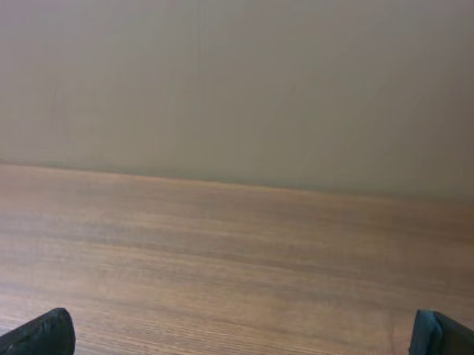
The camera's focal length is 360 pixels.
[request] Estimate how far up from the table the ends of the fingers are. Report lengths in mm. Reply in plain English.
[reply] I'd estimate 187 millimeters.
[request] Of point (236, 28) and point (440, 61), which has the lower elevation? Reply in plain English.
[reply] It's point (440, 61).
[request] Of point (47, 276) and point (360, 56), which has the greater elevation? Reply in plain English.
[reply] Point (360, 56) is higher.
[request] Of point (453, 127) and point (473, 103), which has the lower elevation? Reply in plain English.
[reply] Point (453, 127) is lower.
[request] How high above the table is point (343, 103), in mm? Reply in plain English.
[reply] Its height is 152 millimeters.
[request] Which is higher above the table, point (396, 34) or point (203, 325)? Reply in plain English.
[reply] It's point (396, 34).
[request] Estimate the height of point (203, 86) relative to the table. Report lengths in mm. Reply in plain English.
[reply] It's 169 millimeters up.
